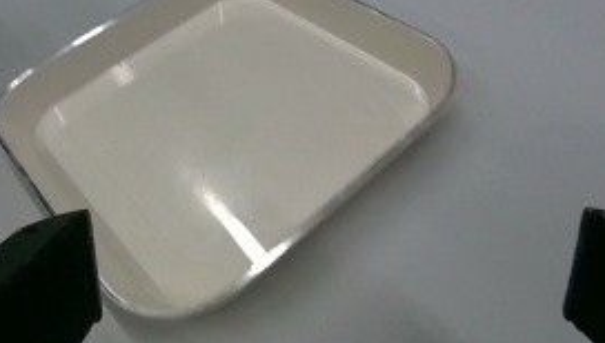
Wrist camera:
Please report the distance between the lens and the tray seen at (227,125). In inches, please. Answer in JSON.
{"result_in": 7.8}

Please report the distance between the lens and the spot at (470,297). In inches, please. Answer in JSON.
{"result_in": 5.8}

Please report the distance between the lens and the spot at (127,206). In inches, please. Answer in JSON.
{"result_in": 7.1}

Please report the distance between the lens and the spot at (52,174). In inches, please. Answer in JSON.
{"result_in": 7.6}

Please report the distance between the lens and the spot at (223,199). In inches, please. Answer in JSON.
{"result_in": 6.9}

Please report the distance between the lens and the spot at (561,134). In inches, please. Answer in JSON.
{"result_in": 7.1}

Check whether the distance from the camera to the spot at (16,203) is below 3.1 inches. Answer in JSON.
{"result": false}

